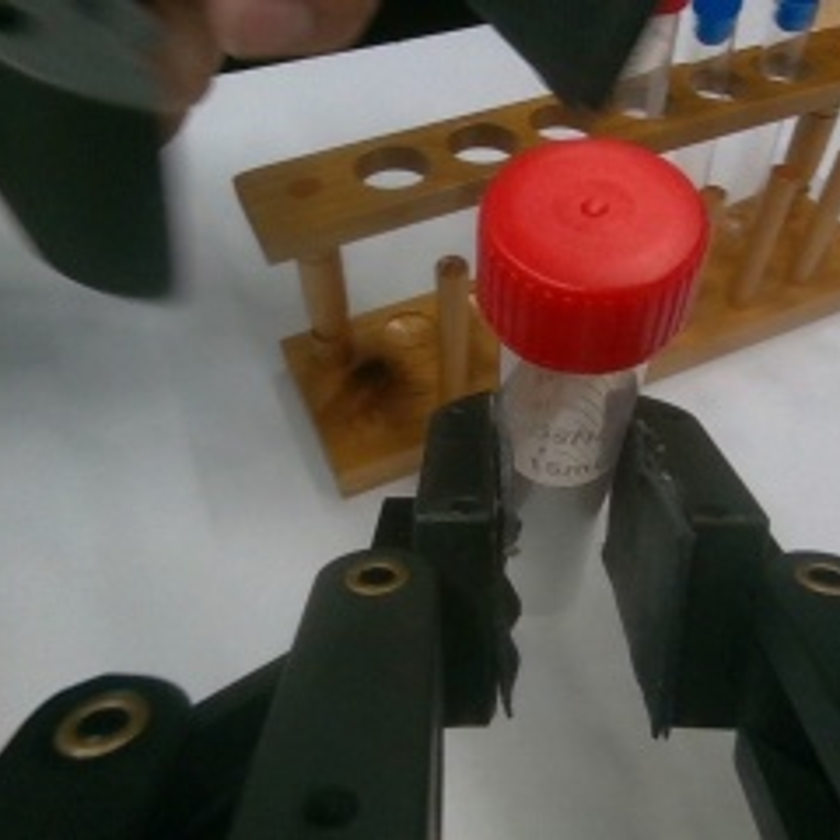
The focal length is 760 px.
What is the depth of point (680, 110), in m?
0.25
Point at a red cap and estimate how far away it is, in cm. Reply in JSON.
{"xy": [593, 225], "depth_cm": 6.0}
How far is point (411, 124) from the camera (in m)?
0.41
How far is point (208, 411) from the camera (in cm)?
27.7
